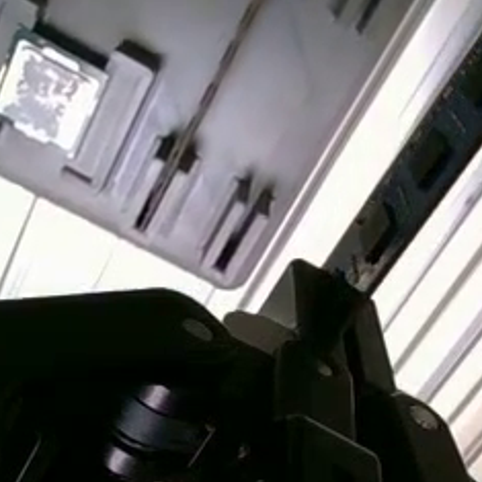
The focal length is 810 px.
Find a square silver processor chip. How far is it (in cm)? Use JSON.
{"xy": [50, 91], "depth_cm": 30.6}
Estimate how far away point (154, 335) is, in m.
0.102
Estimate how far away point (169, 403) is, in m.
0.101
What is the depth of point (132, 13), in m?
0.302
